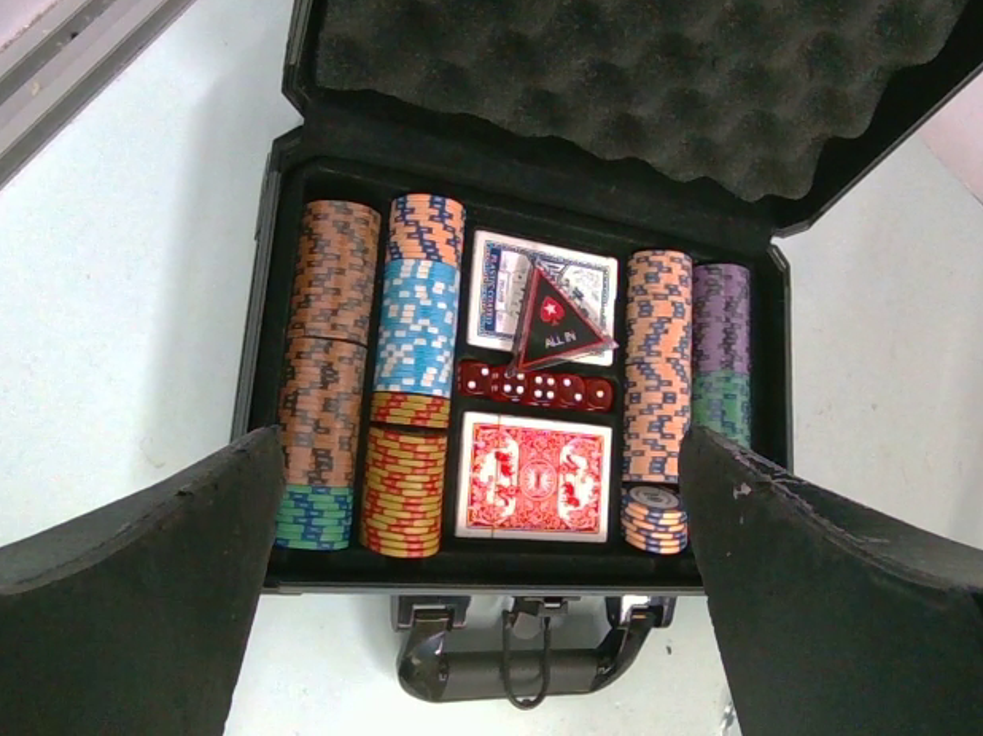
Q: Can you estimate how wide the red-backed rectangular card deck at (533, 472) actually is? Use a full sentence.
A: The real width of the red-backed rectangular card deck at (533, 472) is roughly 0.063 meters.
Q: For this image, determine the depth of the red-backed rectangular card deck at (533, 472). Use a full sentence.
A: The red-backed rectangular card deck at (533, 472) is at a depth of 0.369 meters.
